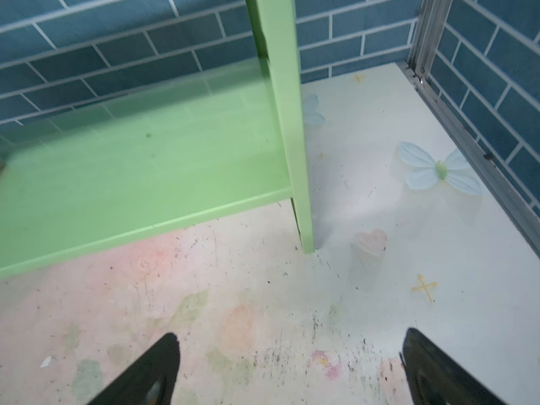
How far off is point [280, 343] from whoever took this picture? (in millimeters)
224
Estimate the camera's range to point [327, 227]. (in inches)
11
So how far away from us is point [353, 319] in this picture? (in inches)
9
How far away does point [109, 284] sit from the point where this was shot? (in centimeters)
31
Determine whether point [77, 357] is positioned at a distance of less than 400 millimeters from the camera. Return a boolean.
True
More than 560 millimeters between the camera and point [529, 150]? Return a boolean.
False
